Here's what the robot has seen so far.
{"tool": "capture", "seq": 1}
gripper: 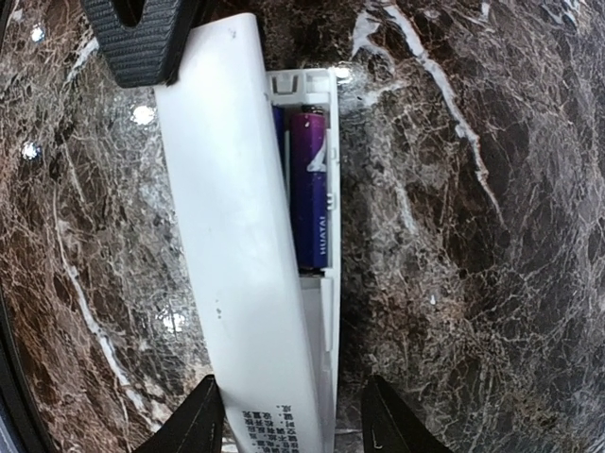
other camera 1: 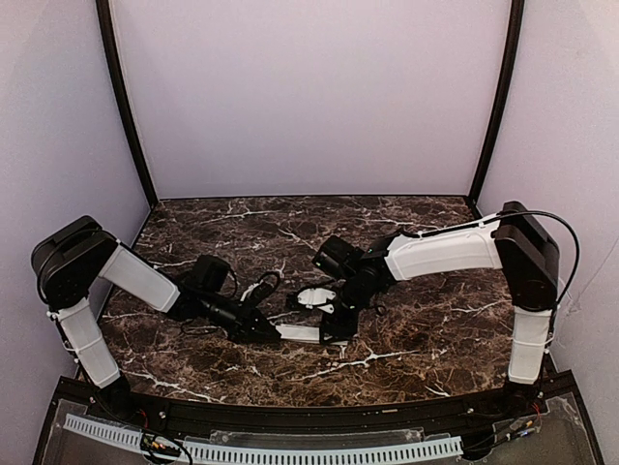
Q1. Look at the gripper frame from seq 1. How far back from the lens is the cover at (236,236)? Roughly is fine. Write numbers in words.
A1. seventy-three millimetres

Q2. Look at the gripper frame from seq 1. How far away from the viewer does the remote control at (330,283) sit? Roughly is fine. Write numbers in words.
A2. eighty-six millimetres

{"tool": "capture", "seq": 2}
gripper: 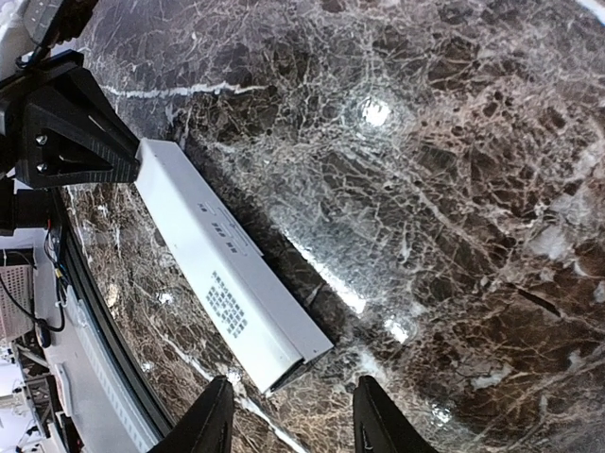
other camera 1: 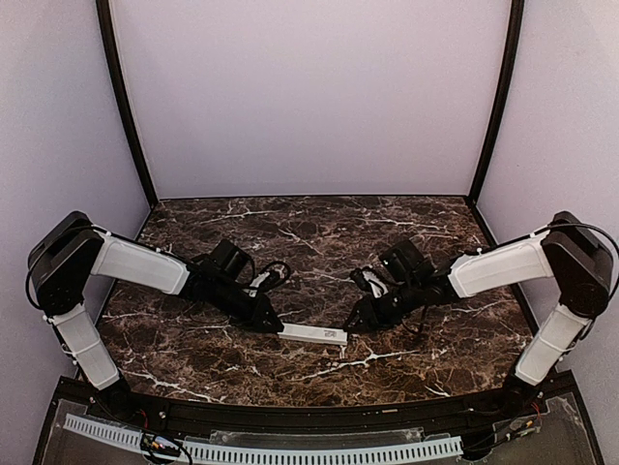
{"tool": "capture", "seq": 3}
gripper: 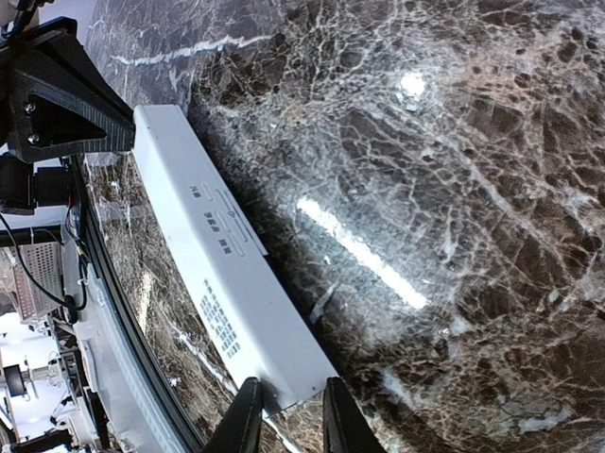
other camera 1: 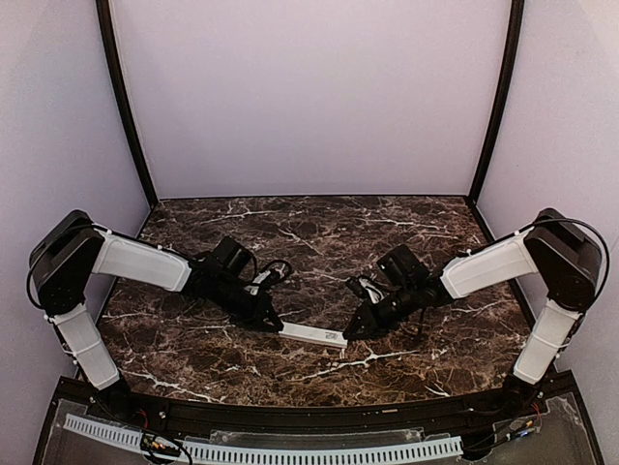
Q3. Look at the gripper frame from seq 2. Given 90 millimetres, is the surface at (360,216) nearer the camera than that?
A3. no

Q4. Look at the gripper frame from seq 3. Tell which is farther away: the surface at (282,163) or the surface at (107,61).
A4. the surface at (107,61)

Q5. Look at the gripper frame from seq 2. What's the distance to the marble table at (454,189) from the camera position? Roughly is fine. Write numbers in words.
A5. ninety-eight millimetres

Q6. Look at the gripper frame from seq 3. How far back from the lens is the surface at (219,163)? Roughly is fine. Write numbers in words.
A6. one hundred forty-two millimetres

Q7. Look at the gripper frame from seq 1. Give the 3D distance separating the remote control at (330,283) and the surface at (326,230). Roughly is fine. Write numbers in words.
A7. fourteen millimetres

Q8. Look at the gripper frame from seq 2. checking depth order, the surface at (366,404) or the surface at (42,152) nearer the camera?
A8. the surface at (366,404)

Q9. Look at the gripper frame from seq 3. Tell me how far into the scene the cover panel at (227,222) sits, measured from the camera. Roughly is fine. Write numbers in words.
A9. one hundred seventeen millimetres

